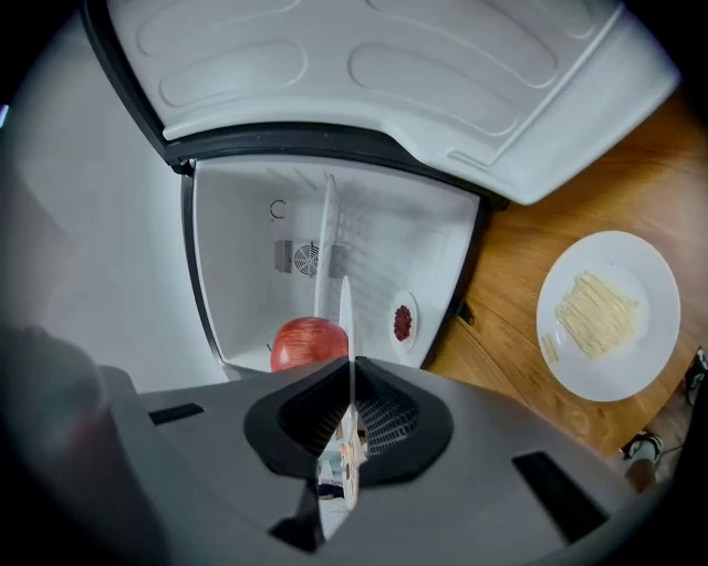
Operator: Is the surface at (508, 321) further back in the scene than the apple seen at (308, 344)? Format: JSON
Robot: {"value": true}
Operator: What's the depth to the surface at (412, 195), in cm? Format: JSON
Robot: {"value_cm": 24.0}
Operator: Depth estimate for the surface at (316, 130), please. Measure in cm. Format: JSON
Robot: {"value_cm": 11.5}
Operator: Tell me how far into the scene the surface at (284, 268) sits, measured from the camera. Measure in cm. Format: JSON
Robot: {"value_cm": 42.7}
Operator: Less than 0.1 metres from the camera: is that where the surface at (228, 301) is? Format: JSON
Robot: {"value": false}
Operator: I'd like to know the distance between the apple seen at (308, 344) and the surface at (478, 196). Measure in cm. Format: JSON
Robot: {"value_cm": 28.5}
